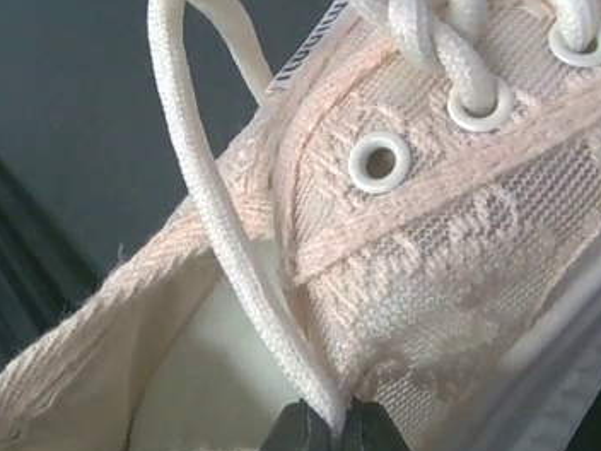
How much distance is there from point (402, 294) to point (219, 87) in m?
0.166

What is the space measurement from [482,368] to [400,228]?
26 millimetres

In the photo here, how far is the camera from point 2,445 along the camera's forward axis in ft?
0.371

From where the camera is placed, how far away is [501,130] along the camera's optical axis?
0.086m

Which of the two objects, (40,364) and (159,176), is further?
(159,176)

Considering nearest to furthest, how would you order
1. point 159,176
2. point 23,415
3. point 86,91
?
point 23,415 → point 159,176 → point 86,91

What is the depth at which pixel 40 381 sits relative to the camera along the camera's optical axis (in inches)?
4.42

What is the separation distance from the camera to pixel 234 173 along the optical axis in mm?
105

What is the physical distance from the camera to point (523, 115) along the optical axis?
86 millimetres

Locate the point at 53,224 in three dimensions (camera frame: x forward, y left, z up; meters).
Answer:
(0.292, 0.107, 0.001)

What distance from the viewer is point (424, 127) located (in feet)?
0.293

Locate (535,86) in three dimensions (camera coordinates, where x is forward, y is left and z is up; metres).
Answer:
(0.087, -0.031, 0.018)

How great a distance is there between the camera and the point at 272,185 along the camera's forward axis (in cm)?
10.1

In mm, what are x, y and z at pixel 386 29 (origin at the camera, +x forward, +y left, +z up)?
(92, -12, 27)

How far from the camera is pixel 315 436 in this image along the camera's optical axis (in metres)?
0.082

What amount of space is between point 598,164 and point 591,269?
0.054 ft

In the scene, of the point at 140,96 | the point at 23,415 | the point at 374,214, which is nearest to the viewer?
the point at 374,214

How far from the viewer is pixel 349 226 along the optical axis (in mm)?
90

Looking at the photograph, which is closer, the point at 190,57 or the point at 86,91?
the point at 190,57

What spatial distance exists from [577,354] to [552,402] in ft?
0.035

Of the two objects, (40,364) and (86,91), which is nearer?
(40,364)

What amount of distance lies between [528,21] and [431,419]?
2.28 inches

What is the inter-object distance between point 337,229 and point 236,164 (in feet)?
0.077
